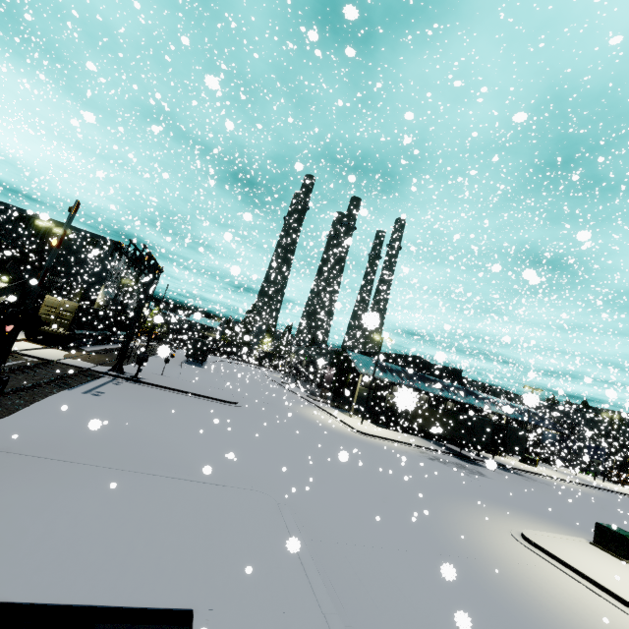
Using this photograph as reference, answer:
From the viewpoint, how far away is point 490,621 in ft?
25.7

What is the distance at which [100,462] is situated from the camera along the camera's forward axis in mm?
9562

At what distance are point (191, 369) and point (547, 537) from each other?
120 ft

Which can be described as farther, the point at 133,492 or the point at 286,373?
the point at 286,373

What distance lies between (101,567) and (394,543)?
8.53 metres

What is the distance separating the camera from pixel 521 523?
1647 cm

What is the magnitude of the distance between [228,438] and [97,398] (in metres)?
7.48

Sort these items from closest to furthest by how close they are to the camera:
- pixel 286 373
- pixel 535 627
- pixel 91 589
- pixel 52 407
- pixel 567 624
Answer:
1. pixel 91 589
2. pixel 535 627
3. pixel 567 624
4. pixel 52 407
5. pixel 286 373

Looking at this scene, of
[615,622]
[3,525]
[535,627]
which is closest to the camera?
[3,525]

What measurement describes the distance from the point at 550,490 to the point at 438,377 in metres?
21.4

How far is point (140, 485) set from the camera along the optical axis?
8977 mm

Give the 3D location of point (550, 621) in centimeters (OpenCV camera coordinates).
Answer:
(644, 837, 857)

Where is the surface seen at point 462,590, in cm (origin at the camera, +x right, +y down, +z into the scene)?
(416, 776, 885)

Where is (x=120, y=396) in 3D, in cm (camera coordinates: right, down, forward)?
(-1152, 487, 1867)

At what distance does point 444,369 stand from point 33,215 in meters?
69.7

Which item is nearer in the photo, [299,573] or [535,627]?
[299,573]

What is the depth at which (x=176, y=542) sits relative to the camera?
23.1 ft

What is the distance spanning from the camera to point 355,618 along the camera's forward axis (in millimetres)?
6664

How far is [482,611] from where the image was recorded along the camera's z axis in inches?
320

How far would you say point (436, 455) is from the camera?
29.7 m

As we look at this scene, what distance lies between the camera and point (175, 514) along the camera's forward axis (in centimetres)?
805

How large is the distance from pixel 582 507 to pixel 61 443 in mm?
34864

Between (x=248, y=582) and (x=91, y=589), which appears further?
(x=248, y=582)
